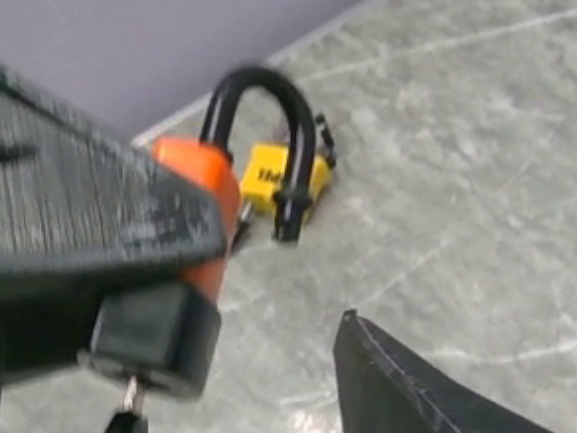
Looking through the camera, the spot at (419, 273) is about 454mm away.
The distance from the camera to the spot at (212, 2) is 541mm.
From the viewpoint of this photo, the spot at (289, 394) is 423mm away.
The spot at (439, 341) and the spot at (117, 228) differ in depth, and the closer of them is the spot at (117, 228).
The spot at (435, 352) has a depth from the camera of 426mm.
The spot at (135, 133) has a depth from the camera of 572mm.
